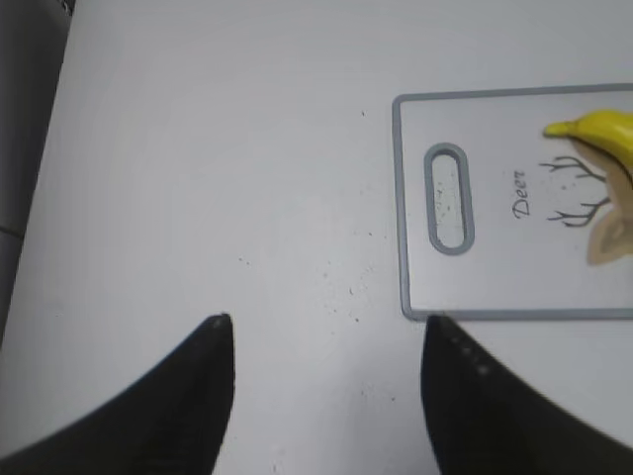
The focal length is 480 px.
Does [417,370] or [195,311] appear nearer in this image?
[417,370]

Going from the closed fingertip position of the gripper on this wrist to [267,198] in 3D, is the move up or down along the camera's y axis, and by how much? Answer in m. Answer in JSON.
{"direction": "up", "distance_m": 0.057}

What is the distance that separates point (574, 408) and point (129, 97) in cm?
51.2

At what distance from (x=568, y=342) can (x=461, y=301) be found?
0.292ft

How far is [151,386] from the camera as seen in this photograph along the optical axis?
0.09 meters

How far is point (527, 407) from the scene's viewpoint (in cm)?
7.9

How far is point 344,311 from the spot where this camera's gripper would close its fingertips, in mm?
313

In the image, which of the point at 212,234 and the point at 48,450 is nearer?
the point at 48,450

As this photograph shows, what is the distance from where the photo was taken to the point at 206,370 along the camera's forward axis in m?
0.10

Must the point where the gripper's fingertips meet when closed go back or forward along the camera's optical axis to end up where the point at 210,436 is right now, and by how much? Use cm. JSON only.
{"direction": "back", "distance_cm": 2.0}

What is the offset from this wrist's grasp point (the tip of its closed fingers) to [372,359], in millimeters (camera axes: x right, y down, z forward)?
(42, 84, 294)

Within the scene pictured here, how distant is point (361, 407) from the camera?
404 millimetres

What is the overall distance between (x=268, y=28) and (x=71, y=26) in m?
0.23

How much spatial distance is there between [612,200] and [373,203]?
0.669 ft

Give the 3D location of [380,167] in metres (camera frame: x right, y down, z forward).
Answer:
(0.058, -0.053, 0.465)

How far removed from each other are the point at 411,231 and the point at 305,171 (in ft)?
0.39

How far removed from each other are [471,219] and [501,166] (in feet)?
0.19

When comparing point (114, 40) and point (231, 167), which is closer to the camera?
point (231, 167)

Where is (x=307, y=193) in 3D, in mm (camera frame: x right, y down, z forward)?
(-13, -29, 467)

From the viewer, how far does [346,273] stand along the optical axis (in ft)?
1.44

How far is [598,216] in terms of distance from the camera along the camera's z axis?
0.42 metres

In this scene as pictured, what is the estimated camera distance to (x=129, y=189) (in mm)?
492

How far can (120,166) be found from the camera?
502 millimetres

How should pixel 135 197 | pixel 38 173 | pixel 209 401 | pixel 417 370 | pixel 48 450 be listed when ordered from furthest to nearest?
pixel 38 173, pixel 135 197, pixel 417 370, pixel 209 401, pixel 48 450

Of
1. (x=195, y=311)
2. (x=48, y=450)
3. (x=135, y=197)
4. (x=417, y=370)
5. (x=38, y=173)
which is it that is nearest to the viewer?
(x=48, y=450)

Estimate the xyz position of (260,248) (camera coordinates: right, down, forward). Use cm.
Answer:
(-5.6, 2.4, 45.7)

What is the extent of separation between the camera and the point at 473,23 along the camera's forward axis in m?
0.50
